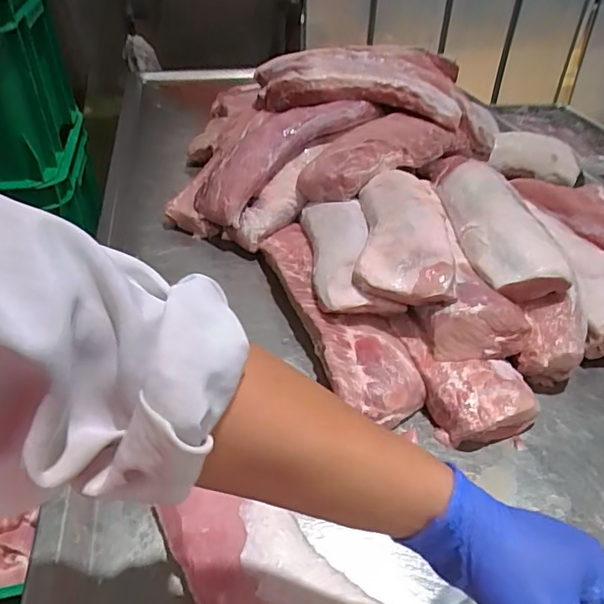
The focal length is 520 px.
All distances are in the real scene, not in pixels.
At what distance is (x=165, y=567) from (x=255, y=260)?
1.901 ft

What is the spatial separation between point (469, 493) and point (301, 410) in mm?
113

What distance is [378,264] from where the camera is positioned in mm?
714

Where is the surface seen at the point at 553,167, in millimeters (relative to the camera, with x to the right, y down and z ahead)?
(593, -318, 1217)

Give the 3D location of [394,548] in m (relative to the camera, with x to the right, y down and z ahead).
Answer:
(0.096, 0.256, 0.534)

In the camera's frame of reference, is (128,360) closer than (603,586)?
Yes

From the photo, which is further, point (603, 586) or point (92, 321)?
point (603, 586)

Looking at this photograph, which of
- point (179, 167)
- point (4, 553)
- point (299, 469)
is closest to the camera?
point (299, 469)

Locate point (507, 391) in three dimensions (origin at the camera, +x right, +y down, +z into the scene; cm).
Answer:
(25.6, 11.2, 64.2)

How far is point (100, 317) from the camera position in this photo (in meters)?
0.26

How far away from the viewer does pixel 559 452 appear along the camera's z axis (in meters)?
0.64

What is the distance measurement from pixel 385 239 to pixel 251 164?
1.136 feet

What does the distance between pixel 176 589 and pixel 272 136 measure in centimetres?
75.7

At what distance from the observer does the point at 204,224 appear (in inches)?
40.02

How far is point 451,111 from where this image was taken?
3.482 ft

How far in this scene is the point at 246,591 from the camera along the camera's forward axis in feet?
1.45

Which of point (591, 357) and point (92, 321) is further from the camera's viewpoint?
point (591, 357)

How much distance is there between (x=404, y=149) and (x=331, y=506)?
831 millimetres

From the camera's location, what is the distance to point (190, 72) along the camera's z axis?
2.01 m

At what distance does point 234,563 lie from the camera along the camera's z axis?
0.46m

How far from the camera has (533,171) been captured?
1.20 metres

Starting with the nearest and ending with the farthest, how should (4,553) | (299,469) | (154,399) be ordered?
(154,399) → (299,469) → (4,553)

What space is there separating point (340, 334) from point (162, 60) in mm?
2347
